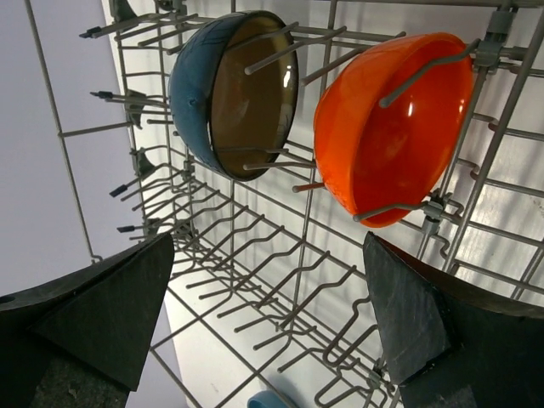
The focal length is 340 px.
> Find the real distance, not the image one, between the spot at (x=405, y=47) and the spot at (x=71, y=115). Give it in cm.
57.5
> So how far away from us is the orange-red bowl at (x=391, y=127) in this picture (cm)?
22.3
> I'd like the distance from the camera to the teal-and-brown bowl at (x=237, y=93). Give it in cm.
27.4
> Which has more distance from the camera: the spot at (x=491, y=66) or the spot at (x=405, y=47)?
spot at (x=491, y=66)
> Quick one: depth of the spot at (x=110, y=231) (cm)?
66.1
> From where this photo was taken, how far away is the spot at (x=76, y=19) (cm)?
52.1
